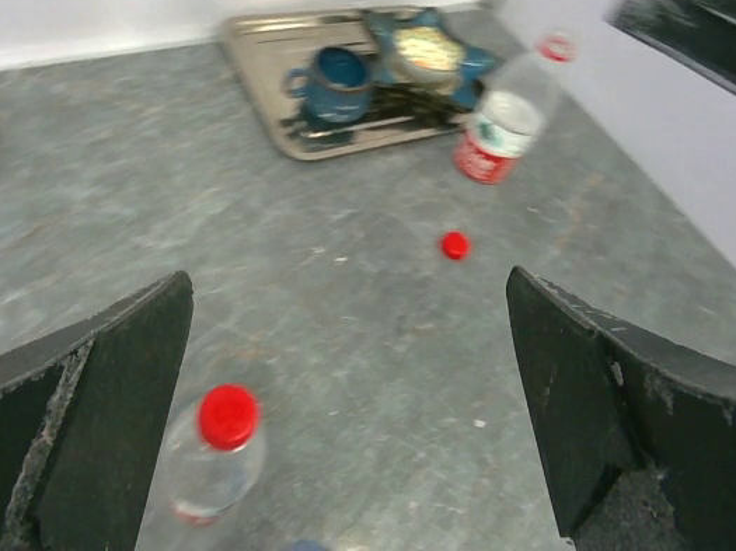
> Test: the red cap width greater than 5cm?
nope
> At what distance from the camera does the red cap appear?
roughly 27.9cm
